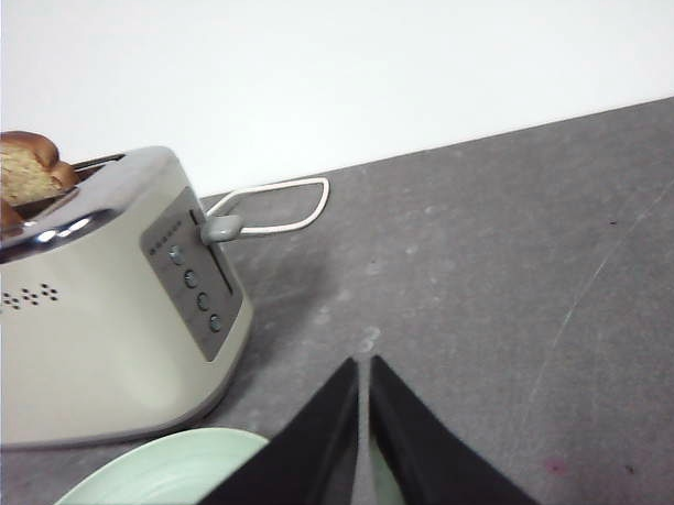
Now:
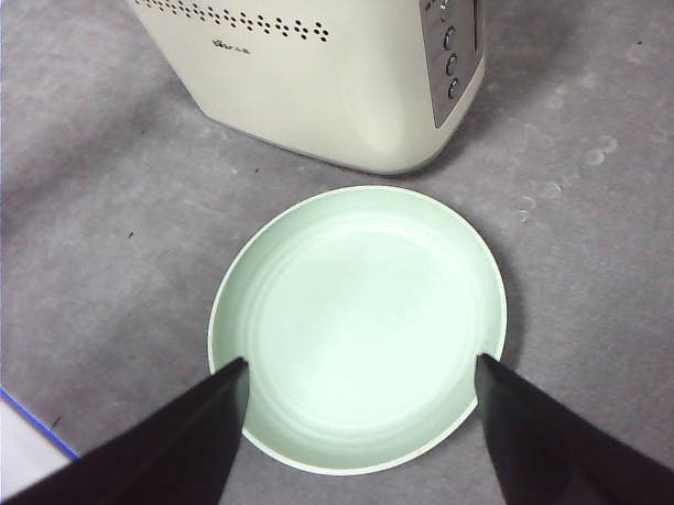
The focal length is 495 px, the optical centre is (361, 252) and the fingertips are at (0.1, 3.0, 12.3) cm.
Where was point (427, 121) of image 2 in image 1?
[195, 357]
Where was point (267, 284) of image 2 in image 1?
out of view
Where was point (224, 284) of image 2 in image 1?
out of view
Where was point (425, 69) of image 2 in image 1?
[171, 306]
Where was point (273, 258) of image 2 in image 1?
out of view
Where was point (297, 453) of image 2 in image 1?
out of view
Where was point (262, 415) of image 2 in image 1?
out of view
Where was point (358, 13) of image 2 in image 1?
[80, 265]
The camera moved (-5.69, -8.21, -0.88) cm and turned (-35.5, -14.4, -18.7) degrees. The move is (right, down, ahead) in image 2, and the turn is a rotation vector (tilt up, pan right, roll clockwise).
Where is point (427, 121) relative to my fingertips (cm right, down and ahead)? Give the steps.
Match in image 1: (195, 357)
Lens distortion: small
With the camera's turn undone = (195, 357) rotated by (35.5, 14.4, 18.7) degrees = (345, 1)
Parallax in y = 1 - 121 = -120 px
Pixels from centre = 1 - 252 = -251 px
Depth = (focal length * move down - pixels from centre * move ahead) / parallax = (495 * (-8.21) - (-251) * (-0.88)) / (-120) = (-4063.95 - 220.88) / (-120) = -4284.83 / (-120) = 35.7 cm
Right of the camera = (x - centre x) * depth / focal length = (427 - 361) * 35.7 / 495 = 4.8 cm
Down from the camera = (y - centre y) * depth / focal length = (121 - 252) * 35.7 / 495 = -9.4 cm
Offset = (right, down, depth) - fingertips = (4.8, -9.4, 35.7) - (0.1, 3.0, 12.3) = (4.7, -12.4, 23.4) cm
Would closing now pinch that exact spot? no
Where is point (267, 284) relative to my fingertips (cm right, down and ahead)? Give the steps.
Match in image 1: out of view, so can't triangulate
Depth by eye: about 36.9 cm
Right of the camera = (x - centre x) * depth / focal length = (267 - 361) * 36.9 / 495 = -7.0 cm
Down from the camera = (y - centre y) * depth / focal length = (284 - 252) * 36.9 / 495 = 2.4 cm
Offset = (right, down, depth) - fingertips = (-7.0, 2.4, 36.9) - (0.1, 3.0, 12.3) = (-7.1, -0.6, 24.6) cm
Would closing now pinch that exact spot? no
